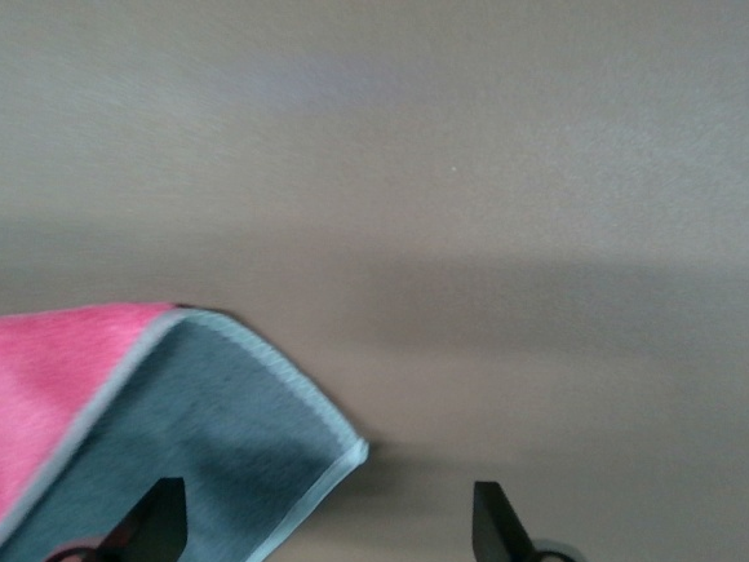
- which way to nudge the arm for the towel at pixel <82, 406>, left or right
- The answer is left.
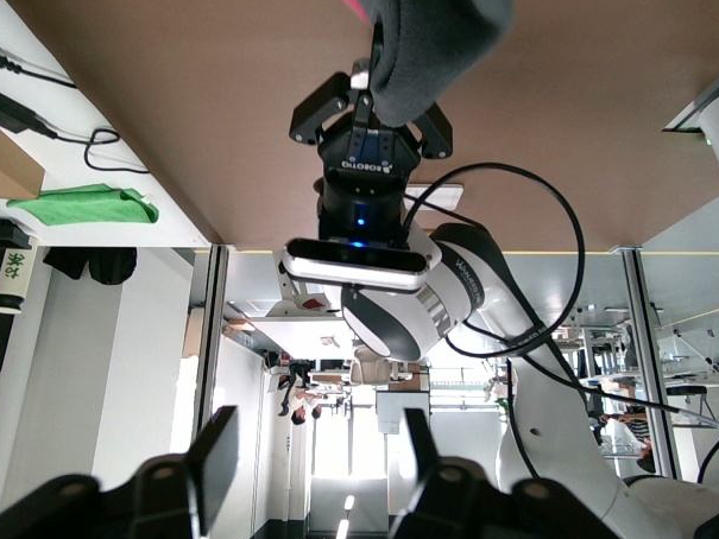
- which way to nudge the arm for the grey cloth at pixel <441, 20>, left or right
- The answer is right.
